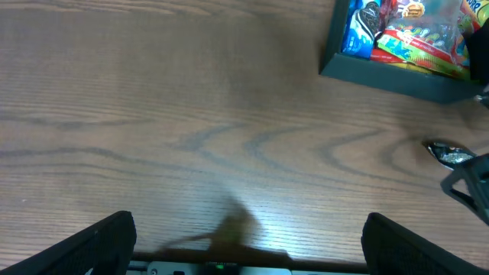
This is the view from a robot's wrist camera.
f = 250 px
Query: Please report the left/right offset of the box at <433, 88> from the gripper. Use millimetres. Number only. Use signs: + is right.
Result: 262
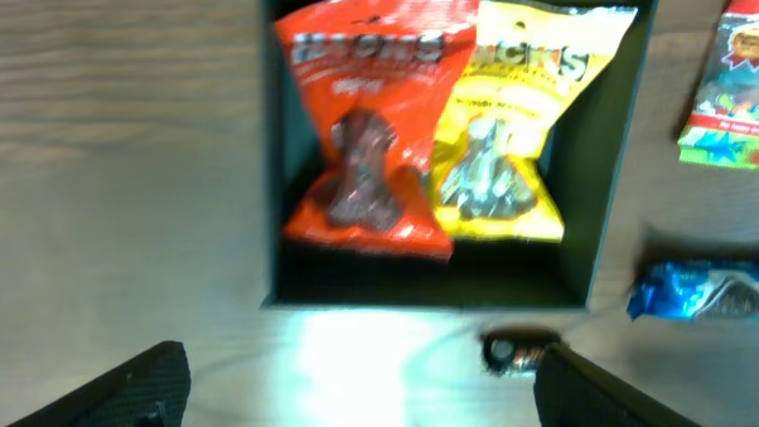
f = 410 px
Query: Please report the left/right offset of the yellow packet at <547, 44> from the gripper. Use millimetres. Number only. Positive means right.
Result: 106
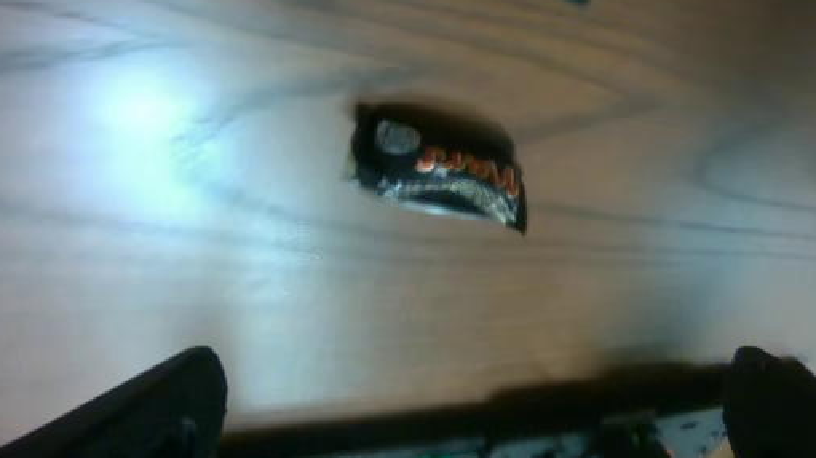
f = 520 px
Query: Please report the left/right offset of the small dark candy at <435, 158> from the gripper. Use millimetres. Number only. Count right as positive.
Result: -14
